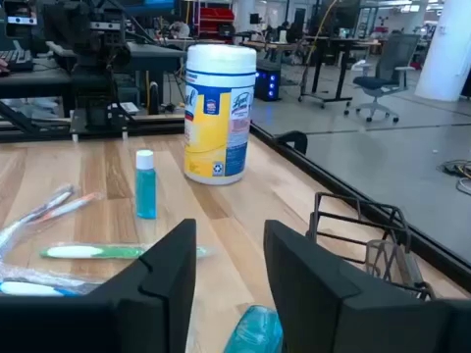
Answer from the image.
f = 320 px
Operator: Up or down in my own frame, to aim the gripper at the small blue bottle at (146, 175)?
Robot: For pointing at the small blue bottle at (146, 175), the required vertical shift in the end effector's frame is down.
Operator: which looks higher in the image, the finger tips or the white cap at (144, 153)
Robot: In the image, the white cap at (144, 153) appears higher than the finger tips.
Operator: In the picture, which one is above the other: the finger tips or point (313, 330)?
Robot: In the picture, the finger tips are above point (313, 330).
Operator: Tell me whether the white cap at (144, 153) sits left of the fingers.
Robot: Yes.
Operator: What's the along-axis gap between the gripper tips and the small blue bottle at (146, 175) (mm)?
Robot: The small blue bottle at (146, 175) is 292 mm ahead.
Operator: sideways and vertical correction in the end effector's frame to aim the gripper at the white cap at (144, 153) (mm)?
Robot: Aligning the claw with the white cap at (144, 153) in the tool frame takes 83 mm to the left and 61 mm down.
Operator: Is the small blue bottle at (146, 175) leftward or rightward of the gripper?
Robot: Left, that's it.
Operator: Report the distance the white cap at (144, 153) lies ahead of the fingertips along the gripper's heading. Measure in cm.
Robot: Roughly 30.3 cm.
